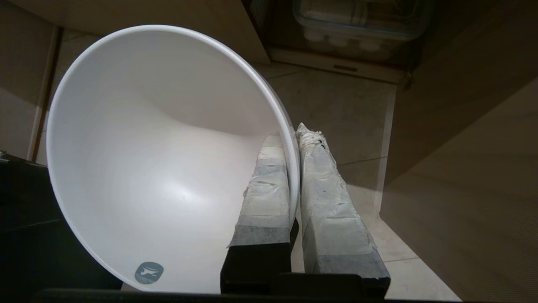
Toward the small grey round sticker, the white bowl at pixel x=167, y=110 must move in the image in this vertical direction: down.
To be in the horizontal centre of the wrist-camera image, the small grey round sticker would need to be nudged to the right.
